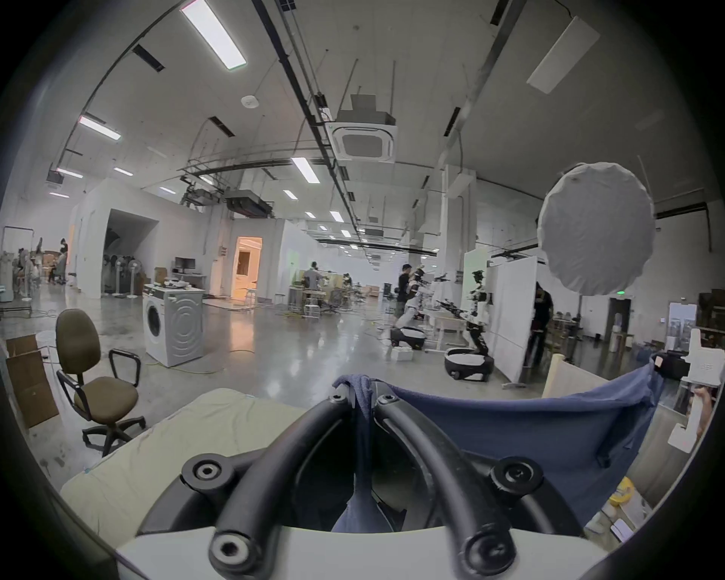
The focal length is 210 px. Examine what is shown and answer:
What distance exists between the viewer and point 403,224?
307.35 inches

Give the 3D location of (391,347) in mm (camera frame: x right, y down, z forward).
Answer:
(518, 1038, 3860)

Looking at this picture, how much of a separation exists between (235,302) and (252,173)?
4294mm

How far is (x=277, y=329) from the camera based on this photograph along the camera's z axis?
168.71 inches

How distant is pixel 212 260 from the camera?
19.578ft

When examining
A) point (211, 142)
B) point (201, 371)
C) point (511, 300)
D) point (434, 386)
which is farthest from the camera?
point (211, 142)

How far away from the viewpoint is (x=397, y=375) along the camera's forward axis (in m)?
2.73

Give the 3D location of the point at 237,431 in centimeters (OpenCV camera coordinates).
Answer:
(-53.0, 59.3, 68.0)

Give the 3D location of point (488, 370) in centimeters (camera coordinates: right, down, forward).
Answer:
(170.3, 107.6, 247.6)

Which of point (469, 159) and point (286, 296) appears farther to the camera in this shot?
point (286, 296)

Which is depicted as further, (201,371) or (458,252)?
(458,252)

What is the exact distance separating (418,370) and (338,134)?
11.998 feet

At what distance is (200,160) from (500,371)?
10.20m

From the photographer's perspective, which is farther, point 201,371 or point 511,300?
point 511,300

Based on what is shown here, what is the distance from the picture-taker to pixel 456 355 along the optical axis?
2783 millimetres

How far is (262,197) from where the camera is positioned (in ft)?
21.22

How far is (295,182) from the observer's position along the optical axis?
6.79 metres

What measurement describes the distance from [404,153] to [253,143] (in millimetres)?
4559

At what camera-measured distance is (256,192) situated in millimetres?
6102

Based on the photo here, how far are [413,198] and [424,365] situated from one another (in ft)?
20.26

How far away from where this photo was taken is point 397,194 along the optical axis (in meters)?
7.31

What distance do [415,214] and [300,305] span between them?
204.96 inches

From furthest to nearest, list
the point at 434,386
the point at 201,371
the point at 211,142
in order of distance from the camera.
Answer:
the point at 211,142 > the point at 434,386 > the point at 201,371
